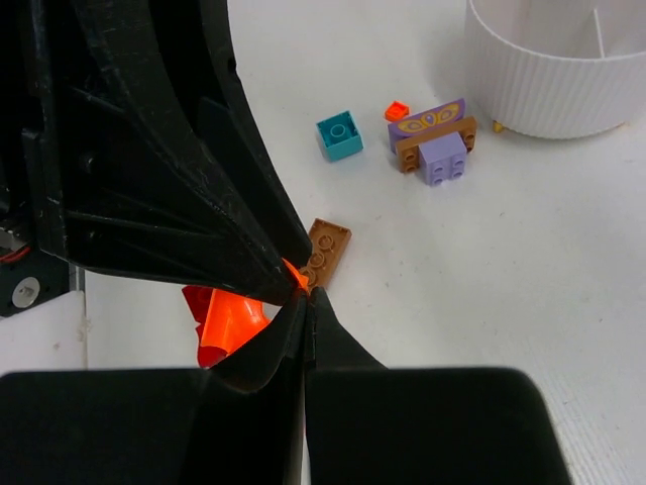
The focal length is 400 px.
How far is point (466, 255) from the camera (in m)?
0.297
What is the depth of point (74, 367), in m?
0.336
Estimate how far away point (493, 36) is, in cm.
25.6
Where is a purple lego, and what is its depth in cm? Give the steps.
Position in the image: (414, 125)
Edge pixels: (389, 139), (464, 102)
Size in pixels = √((464 − 389)² + (139 − 102)²) = 84 px
Physical size ≈ 6.5 cm
Depth = focal length × physical size / size in pixels = 400 × 6.5 / 84 = 31.0 cm
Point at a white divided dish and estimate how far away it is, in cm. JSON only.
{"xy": [557, 66], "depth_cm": 23.8}
